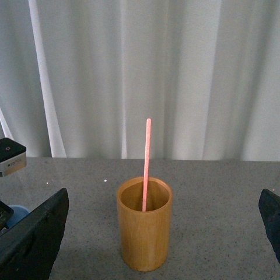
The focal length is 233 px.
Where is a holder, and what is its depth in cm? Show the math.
Position in the image: (145, 230)
Edges: (119, 224), (170, 224)
Span in the image = 170 − 119 = 51 px
Physical span ≈ 7.4 cm
Distance = focal length × physical span ÷ span in the image = 233 × 7.4 ÷ 51 = 33.8 cm
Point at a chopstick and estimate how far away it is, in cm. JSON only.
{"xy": [146, 163], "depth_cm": 36.3}
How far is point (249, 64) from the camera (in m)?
0.53
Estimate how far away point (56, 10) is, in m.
0.47
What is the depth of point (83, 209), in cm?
48.7
